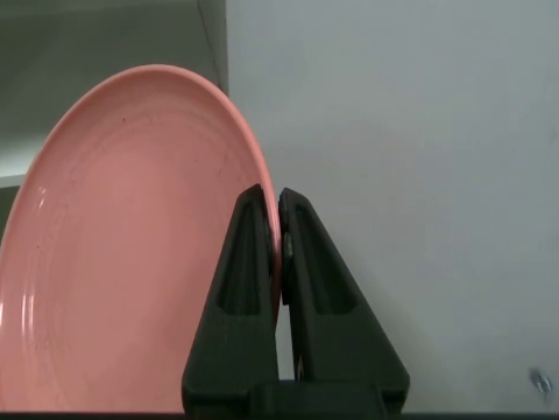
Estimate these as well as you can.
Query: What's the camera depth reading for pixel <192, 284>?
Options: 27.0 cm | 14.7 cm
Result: 14.7 cm
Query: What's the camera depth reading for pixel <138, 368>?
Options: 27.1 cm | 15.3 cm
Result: 15.3 cm
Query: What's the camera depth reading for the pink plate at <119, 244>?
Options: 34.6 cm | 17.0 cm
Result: 17.0 cm
